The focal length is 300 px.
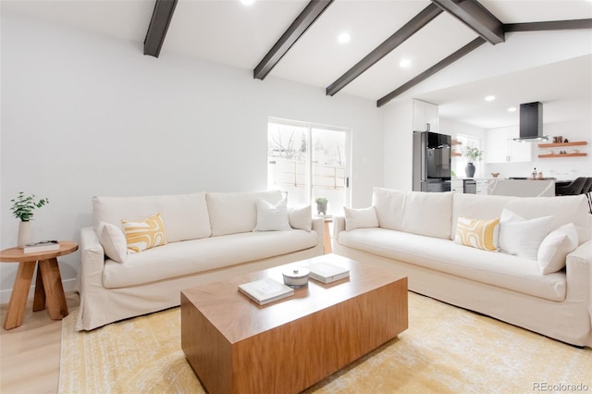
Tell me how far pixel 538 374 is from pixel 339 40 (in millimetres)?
3494

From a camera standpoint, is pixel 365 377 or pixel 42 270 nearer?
pixel 365 377

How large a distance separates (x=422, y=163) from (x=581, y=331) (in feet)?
11.5

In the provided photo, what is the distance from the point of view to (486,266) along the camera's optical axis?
2.11 meters

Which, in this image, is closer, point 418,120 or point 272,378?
point 272,378

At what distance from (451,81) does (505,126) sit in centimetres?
450

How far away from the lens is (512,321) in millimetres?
2020

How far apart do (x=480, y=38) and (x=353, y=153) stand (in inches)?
89.0

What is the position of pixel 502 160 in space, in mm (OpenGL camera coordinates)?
(5344, 944, -7672)

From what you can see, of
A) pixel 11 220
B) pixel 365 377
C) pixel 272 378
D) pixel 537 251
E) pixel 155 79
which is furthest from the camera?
pixel 155 79

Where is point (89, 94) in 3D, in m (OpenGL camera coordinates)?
(-1.97, 0.98, -2.83)

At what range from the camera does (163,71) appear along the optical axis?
3.23 m

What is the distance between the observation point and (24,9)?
2.52 m

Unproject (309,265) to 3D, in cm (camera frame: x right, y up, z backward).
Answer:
(9, -48, -208)

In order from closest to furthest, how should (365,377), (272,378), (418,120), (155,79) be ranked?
(272,378) → (365,377) → (155,79) → (418,120)

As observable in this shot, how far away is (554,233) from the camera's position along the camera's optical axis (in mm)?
1959

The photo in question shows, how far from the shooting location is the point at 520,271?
1.96m

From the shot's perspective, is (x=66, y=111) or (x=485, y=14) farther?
(x=485, y=14)

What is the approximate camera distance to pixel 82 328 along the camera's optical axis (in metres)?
1.99

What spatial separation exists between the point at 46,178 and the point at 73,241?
24.0 inches

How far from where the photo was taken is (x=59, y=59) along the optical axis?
2699 mm

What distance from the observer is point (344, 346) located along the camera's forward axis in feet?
5.04

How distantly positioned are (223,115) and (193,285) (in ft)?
6.97
